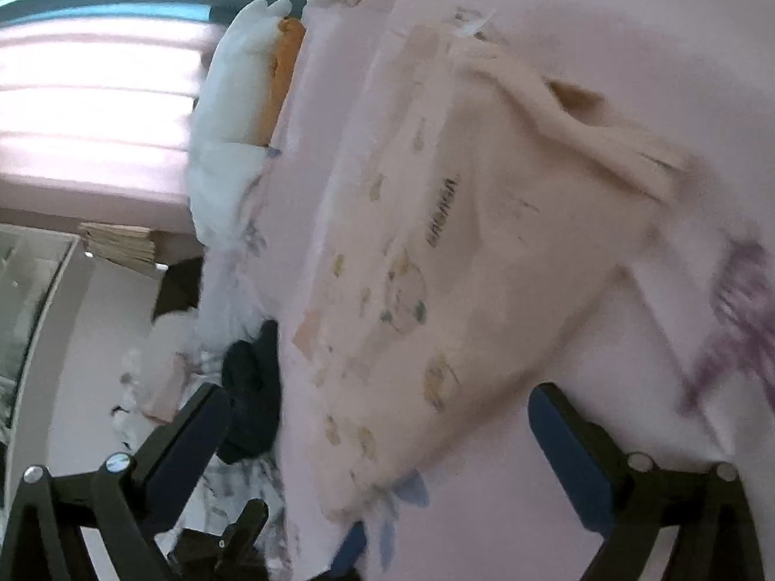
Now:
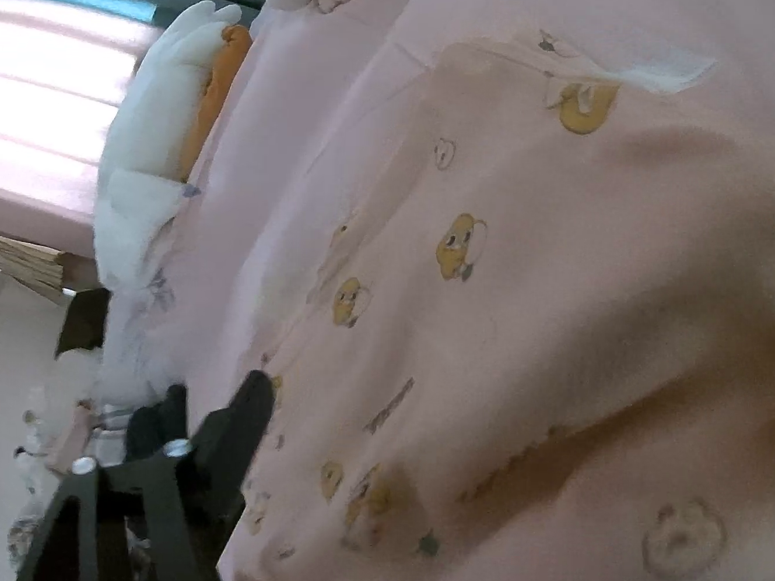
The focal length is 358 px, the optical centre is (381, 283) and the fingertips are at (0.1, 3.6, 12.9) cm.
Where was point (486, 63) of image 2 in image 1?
[428, 35]
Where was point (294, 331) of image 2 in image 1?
[350, 221]
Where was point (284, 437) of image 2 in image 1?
[343, 296]
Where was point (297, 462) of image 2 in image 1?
[348, 308]
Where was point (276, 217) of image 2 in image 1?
[339, 158]
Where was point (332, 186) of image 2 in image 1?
[368, 124]
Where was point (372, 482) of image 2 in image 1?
[394, 267]
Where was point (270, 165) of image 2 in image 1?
[332, 122]
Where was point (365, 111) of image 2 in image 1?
[382, 73]
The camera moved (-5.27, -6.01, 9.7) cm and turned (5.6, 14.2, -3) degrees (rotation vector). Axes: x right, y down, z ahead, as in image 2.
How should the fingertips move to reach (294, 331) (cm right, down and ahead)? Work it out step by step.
Match in image 1: (350, 221)
Lens distortion: small
With the camera's turn undone = (350, 221) rotated by (-5.6, -14.2, 3) degrees = (260, 250)
Disparity in y = 250 - 331 = -81 px
Pixels from centre = 250 - 283 = -33 px
Depth = (focal length * move down - pixels from centre * move ahead) / disparity = (358 * (-6.01) - (-33) * 9.7) / (-81) = (-2151.58 - (-320.1)) / (-81) = -1831.48 / (-81) = 22.6 cm
Right of the camera: about -5.7 cm
Down from the camera: about 3.1 cm
From the fingertips = (right, down, depth) - fingertips = (-5.7, 3.1, 22.6) - (0.1, 3.6, 12.9) = (-5.8, -0.5, 9.7) cm
Between the fingers? no
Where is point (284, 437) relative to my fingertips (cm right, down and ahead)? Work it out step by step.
Match in image 1: (343, 296)
Lens distortion: too large to triangulate
Estimated depth: about 21.1 cm
Right of the camera: about -6.3 cm
Down from the camera: about 10.0 cm
From the fingertips = (right, down, depth) - fingertips = (-6.3, 10.0, 21.1) - (0.1, 3.6, 12.9) = (-6.4, 6.4, 8.2) cm
Between the fingers? no
